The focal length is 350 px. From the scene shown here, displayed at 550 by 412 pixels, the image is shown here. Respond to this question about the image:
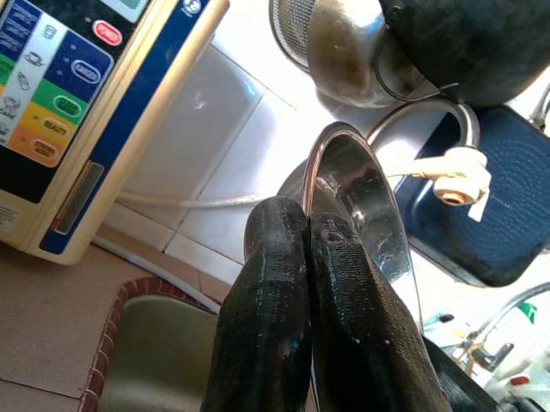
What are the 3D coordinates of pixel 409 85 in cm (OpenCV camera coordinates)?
(15.2, -14.0, 39.8)

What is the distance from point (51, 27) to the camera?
0.233 m

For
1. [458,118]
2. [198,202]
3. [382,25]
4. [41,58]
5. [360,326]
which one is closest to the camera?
[360,326]

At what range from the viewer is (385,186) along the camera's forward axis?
0.225 m

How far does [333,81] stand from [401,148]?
0.197 meters

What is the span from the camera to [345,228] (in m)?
0.082

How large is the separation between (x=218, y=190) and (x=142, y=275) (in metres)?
0.151

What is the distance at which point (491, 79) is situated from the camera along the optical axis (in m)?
0.360

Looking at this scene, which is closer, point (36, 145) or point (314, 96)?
point (36, 145)

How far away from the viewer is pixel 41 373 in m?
0.226

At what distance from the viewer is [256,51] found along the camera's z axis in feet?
1.476

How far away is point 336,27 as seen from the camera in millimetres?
347

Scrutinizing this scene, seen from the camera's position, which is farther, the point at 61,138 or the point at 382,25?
the point at 382,25

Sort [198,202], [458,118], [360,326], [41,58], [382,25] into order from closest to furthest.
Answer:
[360,326], [41,58], [382,25], [458,118], [198,202]

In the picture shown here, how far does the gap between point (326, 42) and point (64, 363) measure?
368 mm

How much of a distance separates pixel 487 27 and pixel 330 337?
367mm

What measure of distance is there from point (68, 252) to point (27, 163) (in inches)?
3.20

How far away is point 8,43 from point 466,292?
704 millimetres

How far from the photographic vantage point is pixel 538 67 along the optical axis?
1.192 feet

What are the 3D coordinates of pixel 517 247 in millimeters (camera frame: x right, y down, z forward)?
(402, 70, 575)

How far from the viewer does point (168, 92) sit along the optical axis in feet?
0.901

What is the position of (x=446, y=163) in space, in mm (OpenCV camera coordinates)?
(172, -44, 352)

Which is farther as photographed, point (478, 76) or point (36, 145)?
point (478, 76)
